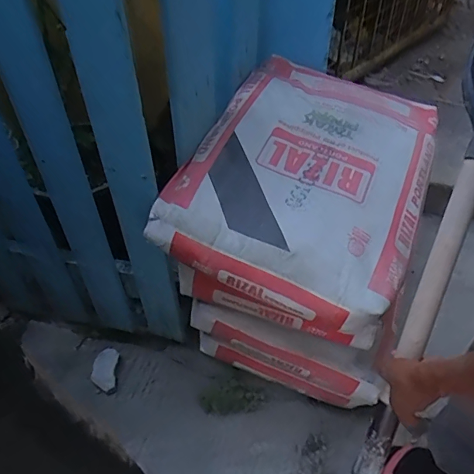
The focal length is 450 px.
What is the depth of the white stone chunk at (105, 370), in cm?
113.9
